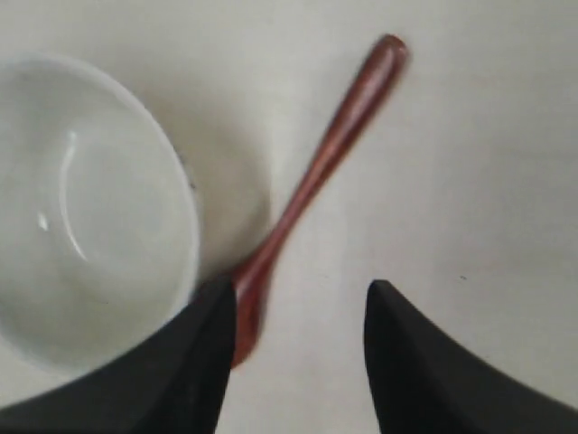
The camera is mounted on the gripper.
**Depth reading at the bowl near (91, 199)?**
23.3 centimeters

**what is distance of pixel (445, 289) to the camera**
19.3 centimeters

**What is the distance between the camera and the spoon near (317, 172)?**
19.9 centimeters

